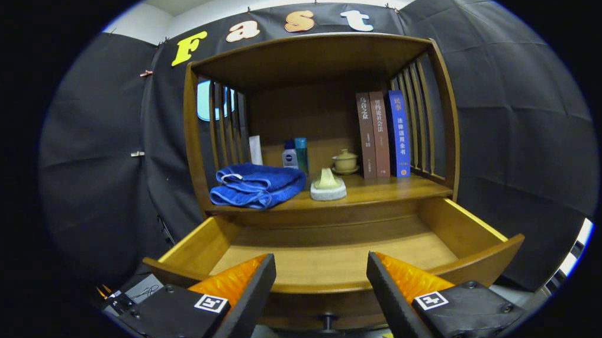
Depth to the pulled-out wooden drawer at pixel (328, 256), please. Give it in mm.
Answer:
344
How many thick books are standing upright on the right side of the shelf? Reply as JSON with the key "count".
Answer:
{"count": 3}
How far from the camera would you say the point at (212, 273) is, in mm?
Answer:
306
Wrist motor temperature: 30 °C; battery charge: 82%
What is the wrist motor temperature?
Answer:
The wrist motor temperature is 30 °C.
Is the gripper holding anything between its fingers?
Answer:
No, there is nothing between the gripper's fingers.
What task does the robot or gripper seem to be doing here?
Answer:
It seems to be opening or closing the drawer, or putting something into it or taking something out.
